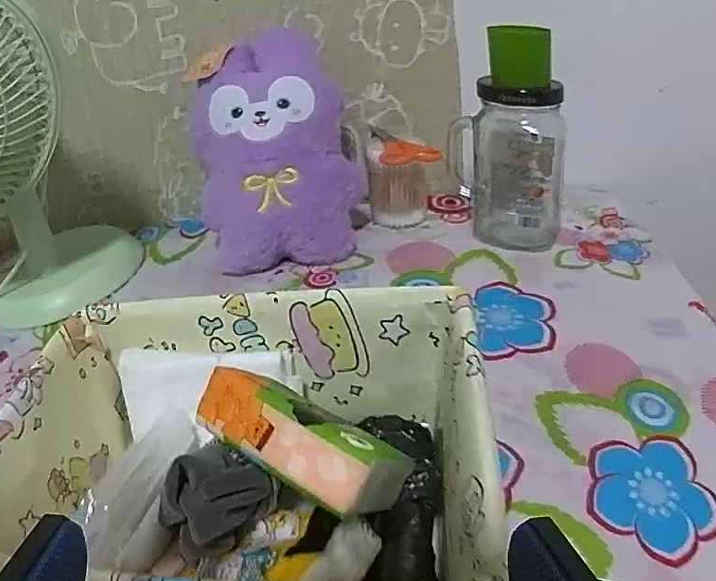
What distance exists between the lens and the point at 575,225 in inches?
20.71

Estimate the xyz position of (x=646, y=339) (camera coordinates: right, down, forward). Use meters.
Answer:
(0.207, 0.029, 0.371)

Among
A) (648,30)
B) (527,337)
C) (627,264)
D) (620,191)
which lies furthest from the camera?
(620,191)

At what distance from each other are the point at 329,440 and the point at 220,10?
0.471m

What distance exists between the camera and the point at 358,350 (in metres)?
0.266

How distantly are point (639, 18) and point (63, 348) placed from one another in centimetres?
60.7

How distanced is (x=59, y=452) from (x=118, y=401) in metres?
0.055

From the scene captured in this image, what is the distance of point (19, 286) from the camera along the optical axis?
0.480m

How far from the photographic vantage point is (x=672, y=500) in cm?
25.4

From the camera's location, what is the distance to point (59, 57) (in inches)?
19.97

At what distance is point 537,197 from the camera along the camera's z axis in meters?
0.454

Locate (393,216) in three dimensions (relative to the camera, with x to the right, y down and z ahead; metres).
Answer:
(0.034, -0.070, 0.537)

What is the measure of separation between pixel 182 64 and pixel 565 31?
388 millimetres

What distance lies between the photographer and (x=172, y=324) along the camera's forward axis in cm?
26.5

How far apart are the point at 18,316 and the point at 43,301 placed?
0.031m

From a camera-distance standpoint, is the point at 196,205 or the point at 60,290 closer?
the point at 60,290

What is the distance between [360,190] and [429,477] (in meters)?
0.321

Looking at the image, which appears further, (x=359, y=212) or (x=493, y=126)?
(x=359, y=212)

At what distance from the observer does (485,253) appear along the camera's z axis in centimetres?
48.7

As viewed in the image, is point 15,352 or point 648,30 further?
point 648,30

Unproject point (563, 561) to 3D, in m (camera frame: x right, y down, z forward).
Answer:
(0.040, 0.049, 0.093)

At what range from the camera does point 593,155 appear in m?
0.588

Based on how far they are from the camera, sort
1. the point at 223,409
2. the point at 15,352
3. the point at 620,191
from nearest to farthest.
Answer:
1. the point at 223,409
2. the point at 15,352
3. the point at 620,191
